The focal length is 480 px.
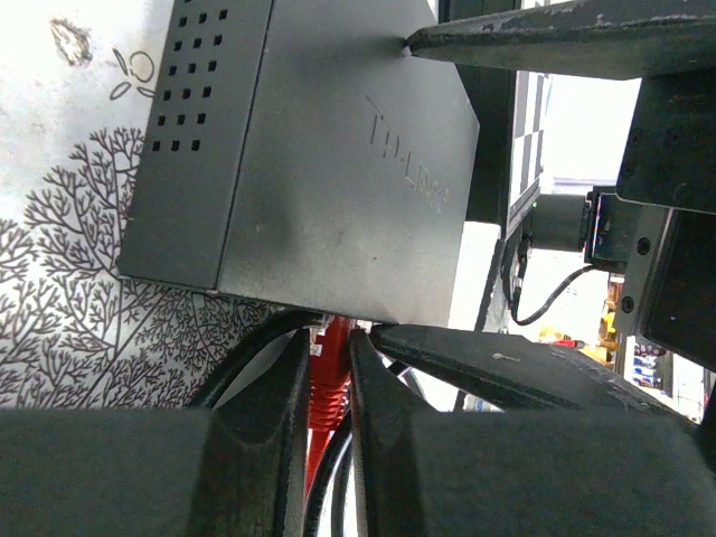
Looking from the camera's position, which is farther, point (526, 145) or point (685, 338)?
point (526, 145)

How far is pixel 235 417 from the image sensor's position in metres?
0.079

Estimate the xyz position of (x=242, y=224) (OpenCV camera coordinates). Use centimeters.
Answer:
(-2.0, -0.7, 8.1)

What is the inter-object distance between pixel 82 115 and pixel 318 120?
0.043 m

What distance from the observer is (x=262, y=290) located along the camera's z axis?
89mm

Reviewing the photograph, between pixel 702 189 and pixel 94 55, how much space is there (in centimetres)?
14.8

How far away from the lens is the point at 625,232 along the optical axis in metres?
0.472

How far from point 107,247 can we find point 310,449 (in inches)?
3.32

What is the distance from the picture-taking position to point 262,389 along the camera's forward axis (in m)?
0.094

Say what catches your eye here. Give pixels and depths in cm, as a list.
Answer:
- red plug (330,359): 14.1 cm
- switch (310,169): 9.8 cm

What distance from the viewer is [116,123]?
0.085 metres

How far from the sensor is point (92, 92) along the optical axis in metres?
0.080

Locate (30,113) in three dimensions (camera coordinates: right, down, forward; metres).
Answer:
(-0.050, -0.024, 0.071)

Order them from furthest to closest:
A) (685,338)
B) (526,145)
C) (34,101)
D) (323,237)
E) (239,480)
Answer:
1. (526,145)
2. (685,338)
3. (323,237)
4. (34,101)
5. (239,480)

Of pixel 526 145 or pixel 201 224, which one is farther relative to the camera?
pixel 526 145

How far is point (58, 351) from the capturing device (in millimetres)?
79

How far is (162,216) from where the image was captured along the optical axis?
0.277ft

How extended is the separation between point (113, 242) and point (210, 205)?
0.88 inches
